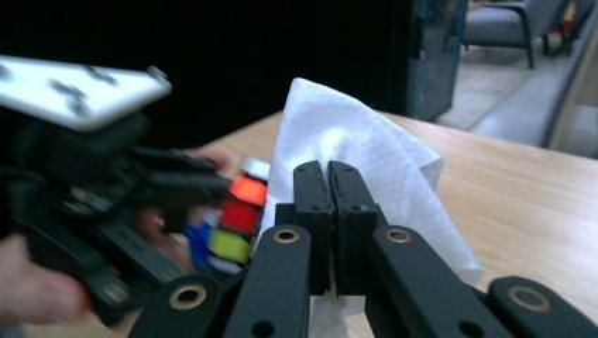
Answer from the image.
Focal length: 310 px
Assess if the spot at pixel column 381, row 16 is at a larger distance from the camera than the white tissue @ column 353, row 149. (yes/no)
Yes
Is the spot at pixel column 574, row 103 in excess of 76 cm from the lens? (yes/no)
Yes
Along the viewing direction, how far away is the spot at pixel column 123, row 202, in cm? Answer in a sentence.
The spot at pixel column 123, row 202 lies at roughly 16.0 cm from the camera.
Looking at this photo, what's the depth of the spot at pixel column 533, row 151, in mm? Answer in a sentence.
From where the picture was taken, the spot at pixel column 533, row 151 is about 438 mm away.
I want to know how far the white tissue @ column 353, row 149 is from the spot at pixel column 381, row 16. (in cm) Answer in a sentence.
The distance from the white tissue @ column 353, row 149 to the spot at pixel column 381, row 16 is 138.6 cm.
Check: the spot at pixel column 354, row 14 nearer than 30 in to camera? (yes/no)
No
